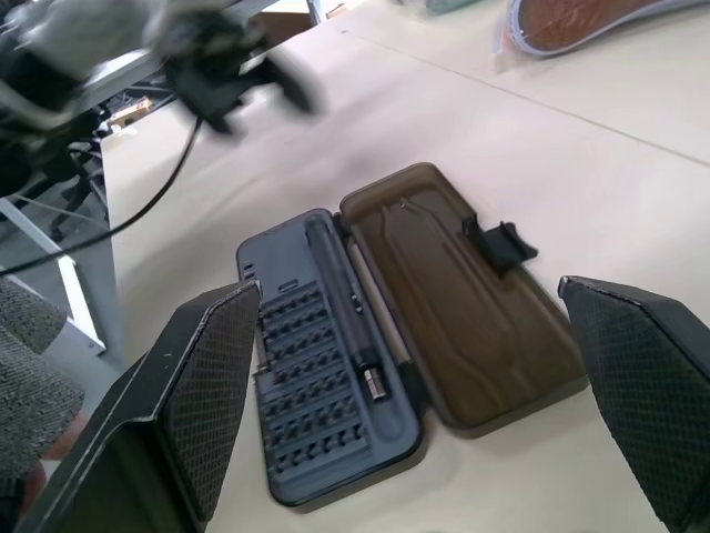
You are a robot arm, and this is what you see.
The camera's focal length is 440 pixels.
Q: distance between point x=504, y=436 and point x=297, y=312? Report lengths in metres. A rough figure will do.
Point x=504, y=436 and point x=297, y=312 sit about 0.14 metres from each other.
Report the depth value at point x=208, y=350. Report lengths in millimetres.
Relative to the camera, point x=208, y=350 sits at a depth of 70 millimetres.
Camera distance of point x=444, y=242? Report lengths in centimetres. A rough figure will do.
Point x=444, y=242 lies at roughly 28 centimetres from the camera.
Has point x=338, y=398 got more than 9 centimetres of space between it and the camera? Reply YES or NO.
YES
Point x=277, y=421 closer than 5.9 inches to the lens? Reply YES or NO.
NO
